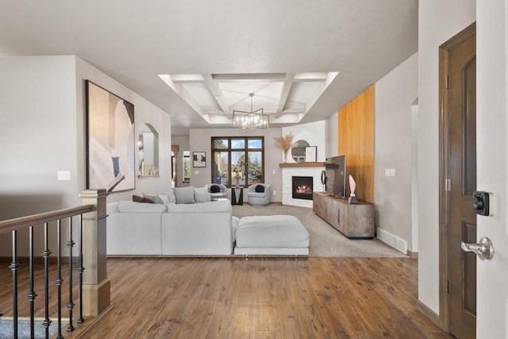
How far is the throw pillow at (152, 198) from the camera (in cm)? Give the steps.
Opposite edges: (143, 193), (164, 203)
True size ≈ 40.5 cm
Size in the image = √((164 - 143)² + (203 - 193)²) = 23 px
Focal length ≈ 270 px
Distance from the camera = focal length × true size / size in the image = 270 × 40.5 / 23 = 475.4 cm
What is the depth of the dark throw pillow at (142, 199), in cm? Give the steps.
Opposite edges: (132, 198), (153, 201)
True size ≈ 34.8 cm
Size in the image = √((153 - 132)² + (201 - 198)²) = 21 px
Distance from the camera = focal length × true size / size in the image = 270 × 34.8 / 21 = 447.4 cm
